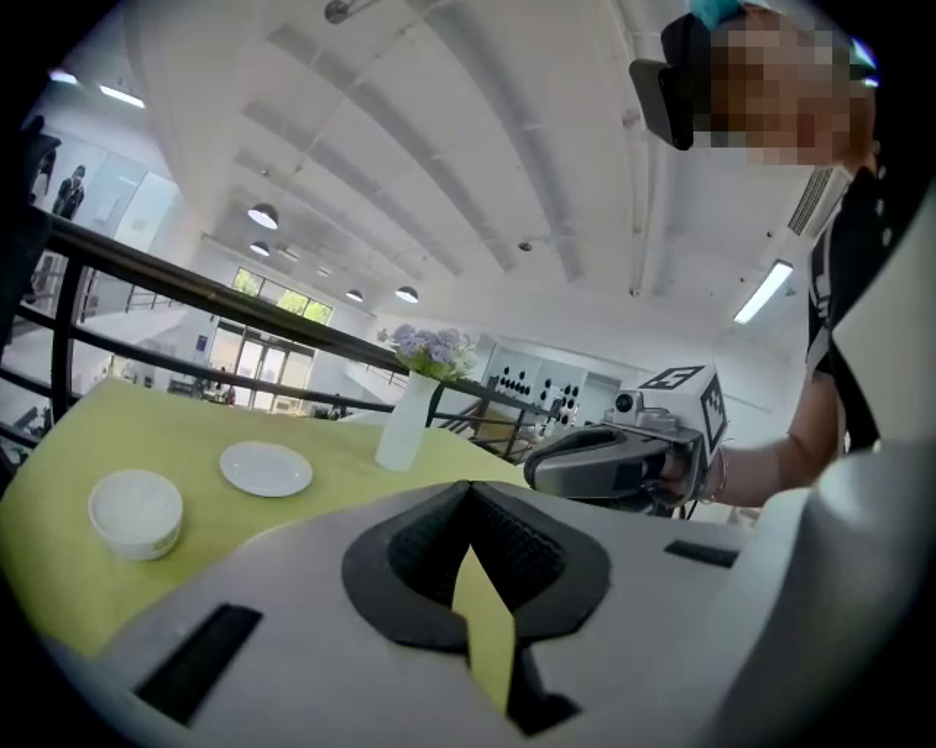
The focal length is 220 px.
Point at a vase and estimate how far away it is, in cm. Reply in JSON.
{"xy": [401, 440], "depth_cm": 48.7}
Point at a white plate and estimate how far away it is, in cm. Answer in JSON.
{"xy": [274, 460], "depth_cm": 28.9}
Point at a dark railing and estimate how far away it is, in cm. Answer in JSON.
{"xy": [268, 316], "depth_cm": 46.6}
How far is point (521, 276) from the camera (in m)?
4.555
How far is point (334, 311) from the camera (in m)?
5.800
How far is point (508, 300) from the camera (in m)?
4.655
